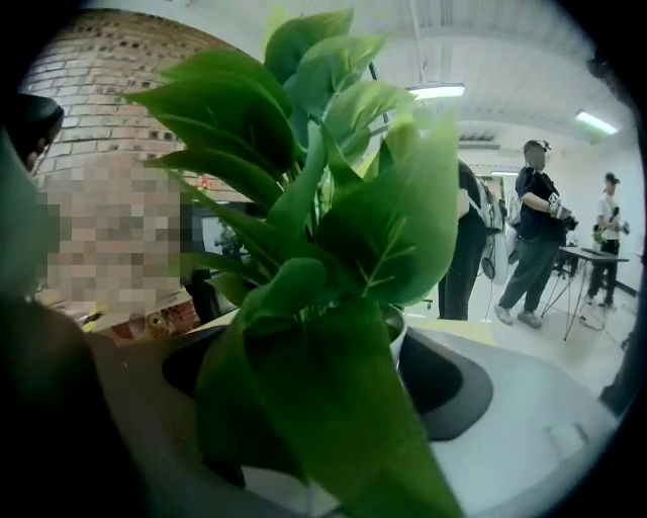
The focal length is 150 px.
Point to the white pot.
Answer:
[397, 329]

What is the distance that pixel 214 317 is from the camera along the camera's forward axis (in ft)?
1.18
